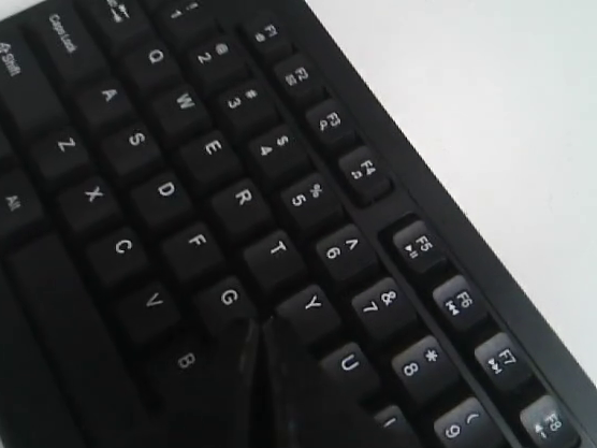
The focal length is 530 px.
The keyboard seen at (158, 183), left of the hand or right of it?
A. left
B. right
A
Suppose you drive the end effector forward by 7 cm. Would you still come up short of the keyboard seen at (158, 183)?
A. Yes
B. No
B
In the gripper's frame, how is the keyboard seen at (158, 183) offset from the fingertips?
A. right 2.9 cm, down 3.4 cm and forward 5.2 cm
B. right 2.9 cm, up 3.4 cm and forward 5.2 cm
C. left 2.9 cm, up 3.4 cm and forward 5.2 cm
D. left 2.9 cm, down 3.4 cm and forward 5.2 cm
C
